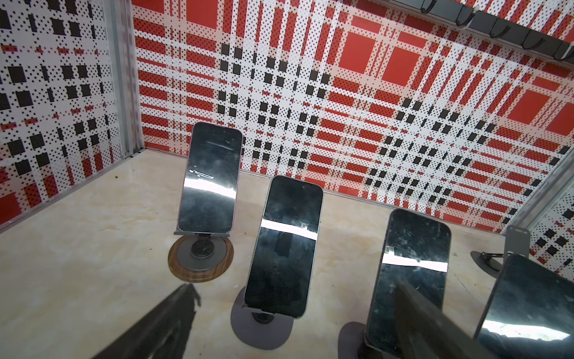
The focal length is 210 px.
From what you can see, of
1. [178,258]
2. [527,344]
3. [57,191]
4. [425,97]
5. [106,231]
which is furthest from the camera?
[425,97]

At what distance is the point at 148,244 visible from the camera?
0.332 meters

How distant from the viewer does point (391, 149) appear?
60.7 cm

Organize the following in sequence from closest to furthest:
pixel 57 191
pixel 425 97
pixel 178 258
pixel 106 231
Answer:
pixel 178 258 → pixel 106 231 → pixel 57 191 → pixel 425 97

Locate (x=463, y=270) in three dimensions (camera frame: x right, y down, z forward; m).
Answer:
(0.393, 0.188, 0.451)

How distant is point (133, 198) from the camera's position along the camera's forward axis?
407 mm

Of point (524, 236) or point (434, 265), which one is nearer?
point (434, 265)

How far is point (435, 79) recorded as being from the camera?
0.511 metres

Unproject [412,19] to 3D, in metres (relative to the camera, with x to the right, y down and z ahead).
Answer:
(0.282, -0.337, 0.454)

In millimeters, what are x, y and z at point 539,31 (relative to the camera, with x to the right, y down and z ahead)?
(572, -314, 447)

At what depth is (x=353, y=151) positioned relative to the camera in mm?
616

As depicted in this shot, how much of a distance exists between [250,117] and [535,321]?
595 mm

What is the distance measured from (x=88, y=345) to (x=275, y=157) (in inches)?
19.66

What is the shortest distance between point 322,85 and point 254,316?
0.488 m

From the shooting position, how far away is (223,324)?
0.263m

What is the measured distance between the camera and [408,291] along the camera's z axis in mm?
84

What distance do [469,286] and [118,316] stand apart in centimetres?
59.2

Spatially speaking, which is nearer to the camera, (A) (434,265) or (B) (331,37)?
(A) (434,265)

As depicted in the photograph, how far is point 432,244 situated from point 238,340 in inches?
10.02

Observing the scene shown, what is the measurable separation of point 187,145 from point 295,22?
1.369 ft

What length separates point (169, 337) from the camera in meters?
0.083

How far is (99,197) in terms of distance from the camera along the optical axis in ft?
1.282
